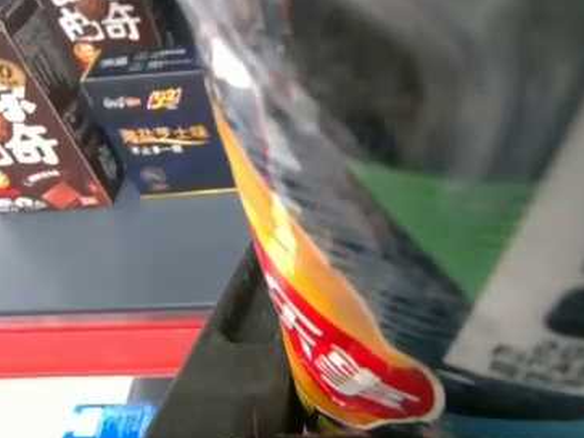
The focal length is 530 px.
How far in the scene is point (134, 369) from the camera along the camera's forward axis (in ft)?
1.16

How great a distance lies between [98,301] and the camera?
357 millimetres

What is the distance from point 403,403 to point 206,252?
0.32 metres

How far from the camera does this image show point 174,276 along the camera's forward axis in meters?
0.36

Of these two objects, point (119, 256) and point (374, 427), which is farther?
point (119, 256)

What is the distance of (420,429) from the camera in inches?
2.51

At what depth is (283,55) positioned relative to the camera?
3.7 cm

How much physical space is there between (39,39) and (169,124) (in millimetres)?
85

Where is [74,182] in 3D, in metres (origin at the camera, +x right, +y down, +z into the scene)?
(-0.148, -0.025, 0.395)

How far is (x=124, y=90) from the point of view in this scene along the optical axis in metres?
0.34

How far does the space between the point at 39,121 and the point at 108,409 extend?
430mm

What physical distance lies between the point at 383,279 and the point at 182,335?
306 millimetres

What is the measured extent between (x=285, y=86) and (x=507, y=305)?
0.03 m

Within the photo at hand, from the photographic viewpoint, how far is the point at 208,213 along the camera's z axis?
39.1 cm

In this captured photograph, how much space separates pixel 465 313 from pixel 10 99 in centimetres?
35.5

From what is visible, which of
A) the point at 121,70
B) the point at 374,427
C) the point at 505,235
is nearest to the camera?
the point at 505,235

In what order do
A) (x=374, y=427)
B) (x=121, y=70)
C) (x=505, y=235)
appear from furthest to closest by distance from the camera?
1. (x=121, y=70)
2. (x=374, y=427)
3. (x=505, y=235)

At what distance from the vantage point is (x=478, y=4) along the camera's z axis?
1.24 inches

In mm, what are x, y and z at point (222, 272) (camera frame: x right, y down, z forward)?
(-42, 35, 355)

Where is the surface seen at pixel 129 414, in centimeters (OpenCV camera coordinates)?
(-18.6, 23.0, 66.0)

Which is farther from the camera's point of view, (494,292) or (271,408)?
(271,408)

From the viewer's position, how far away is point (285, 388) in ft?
0.24

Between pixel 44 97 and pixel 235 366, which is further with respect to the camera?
pixel 44 97
